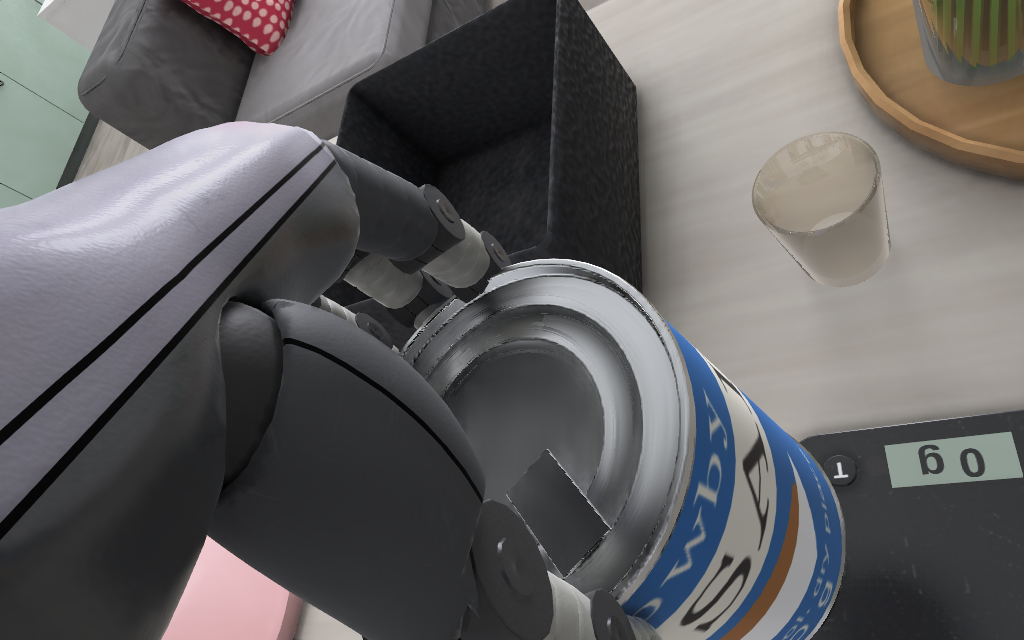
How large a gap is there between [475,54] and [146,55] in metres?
1.590

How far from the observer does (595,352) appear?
0.524 ft

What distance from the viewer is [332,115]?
1844mm

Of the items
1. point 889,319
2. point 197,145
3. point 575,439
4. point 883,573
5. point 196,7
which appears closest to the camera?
point 197,145

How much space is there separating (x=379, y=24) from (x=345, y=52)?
0.114m

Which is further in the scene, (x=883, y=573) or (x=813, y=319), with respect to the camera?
(x=813, y=319)

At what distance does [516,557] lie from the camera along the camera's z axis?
0.101 metres

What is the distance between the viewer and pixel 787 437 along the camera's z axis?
21.6 centimetres

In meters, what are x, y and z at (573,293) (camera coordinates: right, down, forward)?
(0.015, -0.006, 0.170)

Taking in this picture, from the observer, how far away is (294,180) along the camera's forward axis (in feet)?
0.334

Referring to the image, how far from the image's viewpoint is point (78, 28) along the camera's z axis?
2.435m

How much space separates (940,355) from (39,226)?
1.522 ft

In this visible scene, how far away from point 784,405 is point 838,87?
0.253m

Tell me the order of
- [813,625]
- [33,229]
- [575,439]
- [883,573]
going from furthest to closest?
[883,573]
[813,625]
[575,439]
[33,229]

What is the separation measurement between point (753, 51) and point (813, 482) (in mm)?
486

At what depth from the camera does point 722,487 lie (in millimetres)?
148

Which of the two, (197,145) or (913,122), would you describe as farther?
(913,122)

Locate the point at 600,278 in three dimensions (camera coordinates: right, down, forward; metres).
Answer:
(0.020, -0.010, 0.164)

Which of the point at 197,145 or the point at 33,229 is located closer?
the point at 33,229

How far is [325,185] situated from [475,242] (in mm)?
69

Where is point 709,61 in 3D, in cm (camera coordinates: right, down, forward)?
(17.3, -22.7, 62.1)

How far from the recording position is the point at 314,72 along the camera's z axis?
72.65 inches

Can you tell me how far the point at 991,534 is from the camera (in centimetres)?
35.6
